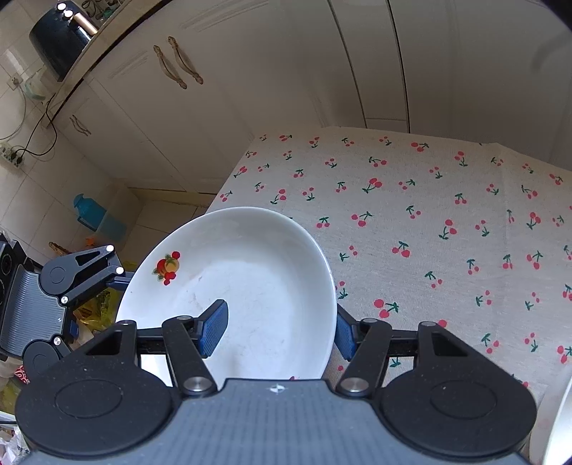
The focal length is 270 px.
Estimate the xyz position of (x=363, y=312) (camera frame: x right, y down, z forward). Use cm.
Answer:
(5.8, 4.6, 17.0)

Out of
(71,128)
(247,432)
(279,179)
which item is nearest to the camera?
(247,432)

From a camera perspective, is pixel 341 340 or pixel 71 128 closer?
pixel 341 340

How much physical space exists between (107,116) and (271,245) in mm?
998

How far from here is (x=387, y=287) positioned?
171 mm

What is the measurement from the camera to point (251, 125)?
1.951 feet

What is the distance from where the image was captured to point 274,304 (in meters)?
0.16

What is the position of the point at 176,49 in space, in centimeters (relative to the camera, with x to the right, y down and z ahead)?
(-21.7, -41.8, 42.5)

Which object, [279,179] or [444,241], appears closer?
[444,241]

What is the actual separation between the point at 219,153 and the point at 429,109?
59.1 cm

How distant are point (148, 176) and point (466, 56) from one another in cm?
126.9

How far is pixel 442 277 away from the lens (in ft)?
0.52

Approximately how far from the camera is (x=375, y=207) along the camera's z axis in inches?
8.07

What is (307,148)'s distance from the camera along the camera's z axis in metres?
0.27

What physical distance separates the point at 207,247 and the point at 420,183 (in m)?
0.18

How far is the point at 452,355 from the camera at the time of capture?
6.8 cm

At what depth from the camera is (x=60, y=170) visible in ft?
3.66

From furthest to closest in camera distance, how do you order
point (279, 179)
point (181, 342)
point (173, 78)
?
point (173, 78) → point (279, 179) → point (181, 342)

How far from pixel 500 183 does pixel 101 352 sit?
276 millimetres

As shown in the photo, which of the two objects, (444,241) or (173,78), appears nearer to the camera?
(444,241)

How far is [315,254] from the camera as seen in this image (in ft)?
0.48

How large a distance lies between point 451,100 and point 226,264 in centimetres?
42.7

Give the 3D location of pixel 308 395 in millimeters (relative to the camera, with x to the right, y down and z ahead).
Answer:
(7, 33, 52)
